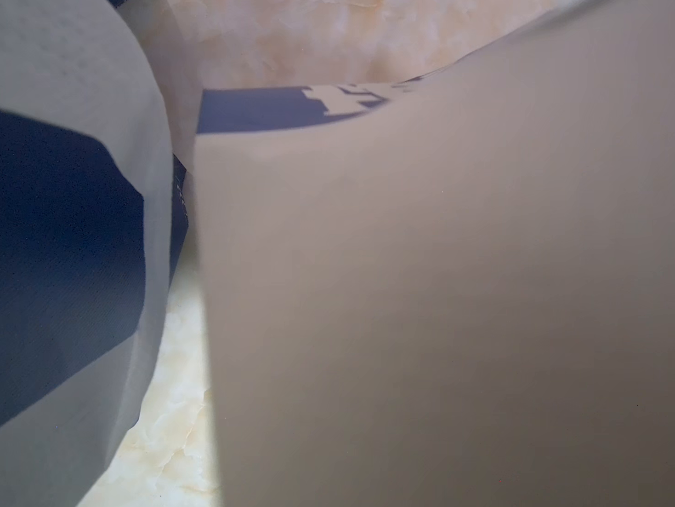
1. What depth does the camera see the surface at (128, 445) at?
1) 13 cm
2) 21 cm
2
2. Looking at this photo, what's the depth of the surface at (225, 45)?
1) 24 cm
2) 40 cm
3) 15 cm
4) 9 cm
1
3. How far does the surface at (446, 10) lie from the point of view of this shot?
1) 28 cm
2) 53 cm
1
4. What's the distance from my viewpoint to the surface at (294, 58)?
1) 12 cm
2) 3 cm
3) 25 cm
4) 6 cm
3
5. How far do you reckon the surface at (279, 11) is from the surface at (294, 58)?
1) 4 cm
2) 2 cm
1
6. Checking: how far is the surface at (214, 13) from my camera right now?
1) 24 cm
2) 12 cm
1
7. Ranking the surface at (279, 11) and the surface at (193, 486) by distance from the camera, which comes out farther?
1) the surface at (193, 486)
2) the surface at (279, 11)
2
